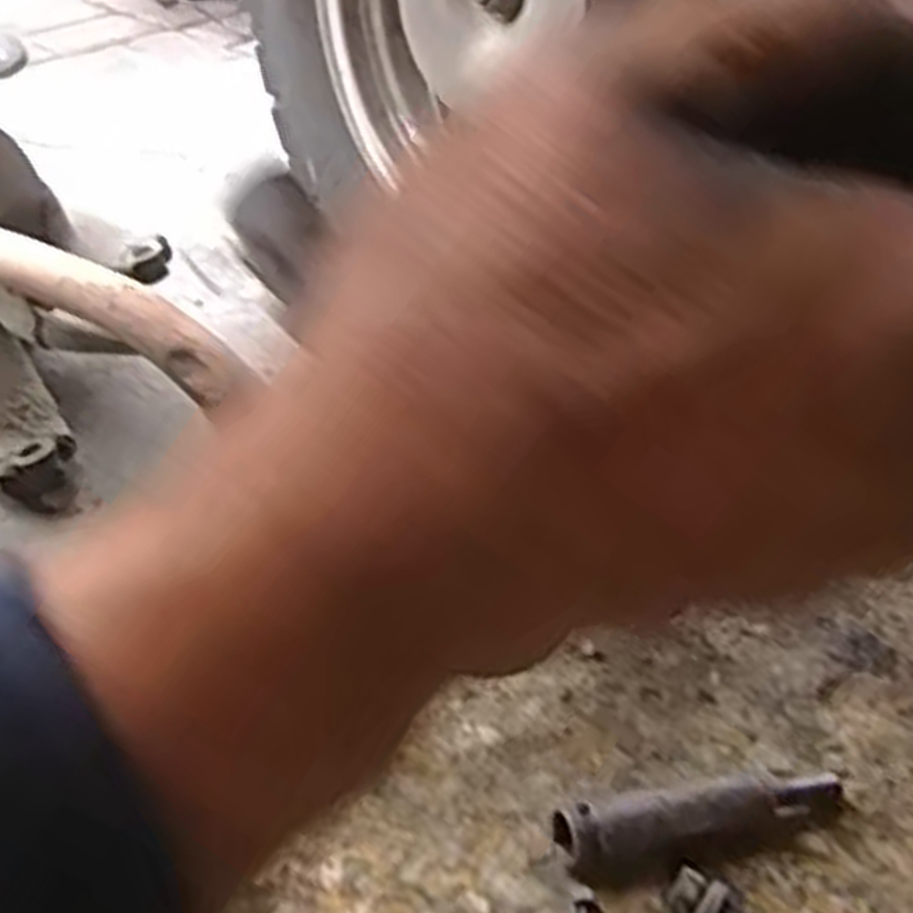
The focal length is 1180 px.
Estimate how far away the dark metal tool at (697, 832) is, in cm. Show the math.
Opposite edges: (558, 846), (843, 791)
True size parallel to the image plane ≈ 10.8 cm
Apparent size = √((843 - 558)² + (846 - 791)²) = 290 px
Distance from the camera = focal length × true size / apparent size = 1180 × 10.8 / 290 = 43.9 cm
